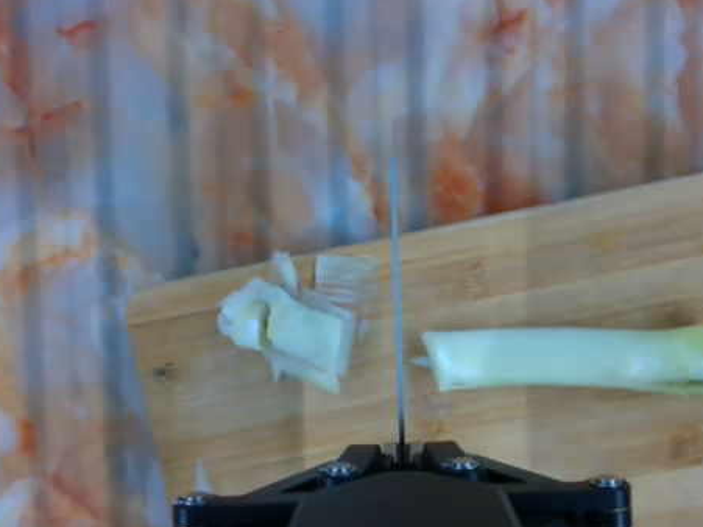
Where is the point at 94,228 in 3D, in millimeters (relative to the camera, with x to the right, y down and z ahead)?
(-131, -18, 374)

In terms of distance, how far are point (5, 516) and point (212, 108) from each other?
24.1cm

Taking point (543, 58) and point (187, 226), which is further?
point (187, 226)

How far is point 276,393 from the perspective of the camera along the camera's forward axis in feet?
1.15

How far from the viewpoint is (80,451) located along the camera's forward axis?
0.38 m

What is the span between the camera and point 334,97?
0.36 meters

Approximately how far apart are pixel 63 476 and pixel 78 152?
16.9 centimetres

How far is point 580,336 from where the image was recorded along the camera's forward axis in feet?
1.06

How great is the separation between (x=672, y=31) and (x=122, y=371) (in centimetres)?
32.7

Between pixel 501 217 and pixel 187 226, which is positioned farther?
pixel 187 226

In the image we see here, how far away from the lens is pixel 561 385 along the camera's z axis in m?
0.34

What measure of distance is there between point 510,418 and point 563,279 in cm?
7.3

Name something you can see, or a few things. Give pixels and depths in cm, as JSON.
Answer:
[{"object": "knife blade", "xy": [398, 295], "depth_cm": 33.4}, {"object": "scallion stalk", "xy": [574, 359], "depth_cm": 32.0}, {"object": "wooden board", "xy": [574, 264], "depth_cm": 33.4}]

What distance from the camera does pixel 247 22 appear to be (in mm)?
360

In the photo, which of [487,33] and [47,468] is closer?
[487,33]

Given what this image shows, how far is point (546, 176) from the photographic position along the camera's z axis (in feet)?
1.15

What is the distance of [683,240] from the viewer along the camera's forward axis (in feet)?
1.08

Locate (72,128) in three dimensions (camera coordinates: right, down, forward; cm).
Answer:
(-14.1, -6.8, 37.1)
